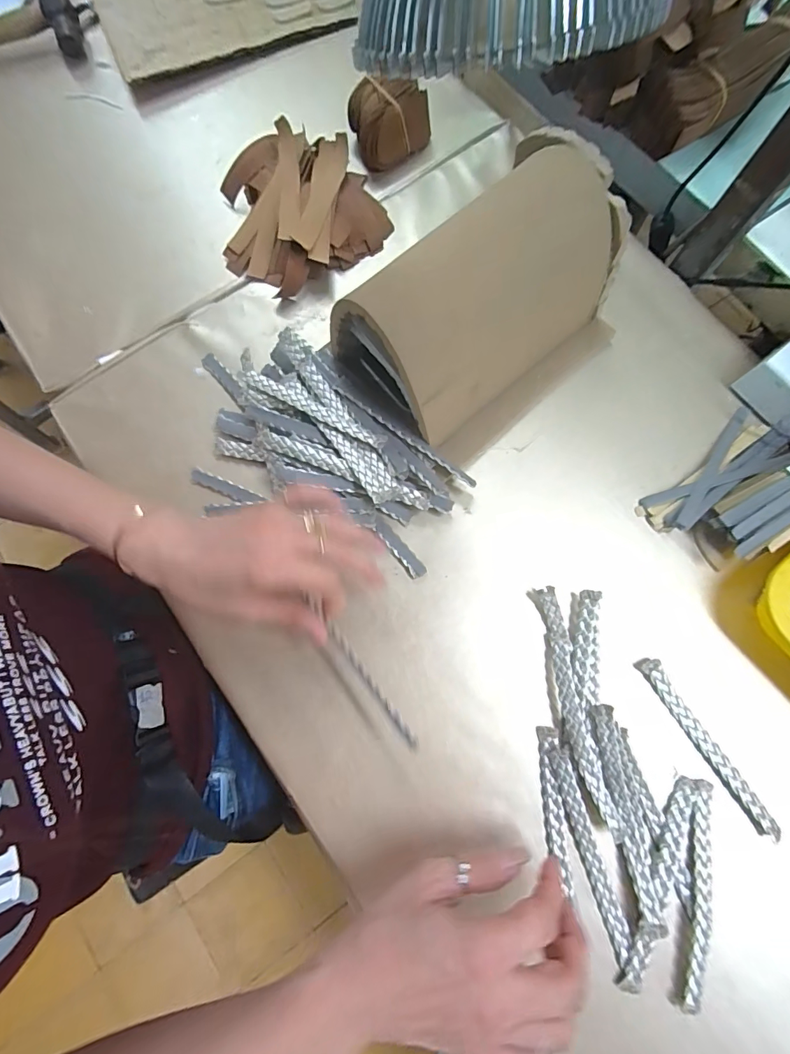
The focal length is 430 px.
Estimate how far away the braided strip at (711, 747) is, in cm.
31.1
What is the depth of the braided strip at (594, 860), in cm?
29.3
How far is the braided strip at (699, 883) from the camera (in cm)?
28.7
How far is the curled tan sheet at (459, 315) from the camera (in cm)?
32.7
